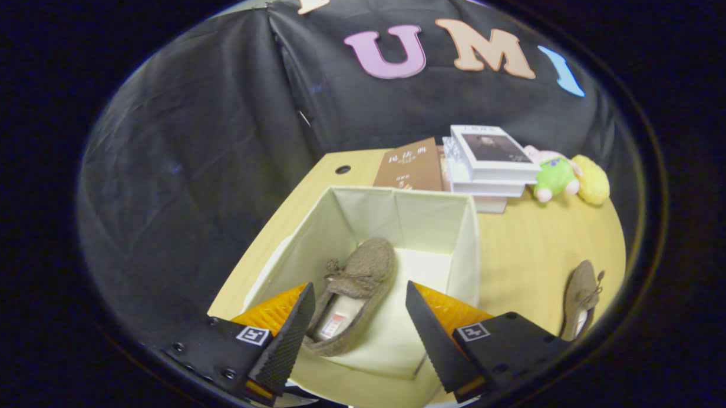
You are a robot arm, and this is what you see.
How far from the camera would you say the surface at 303,204 is? -> 574 mm.
I'd like the distance from the camera to the small bow at 344,281. -> 248 mm.
What distance separates the surface at 281,136 from the camera? -> 700 mm.
Straight-line distance, the surface at 281,136 to the small bow at 344,281? -> 704 mm.
How far does the camera sit from the surface at 393,331? -> 218 mm.
distance camera the surface at 299,80 -> 638 mm.
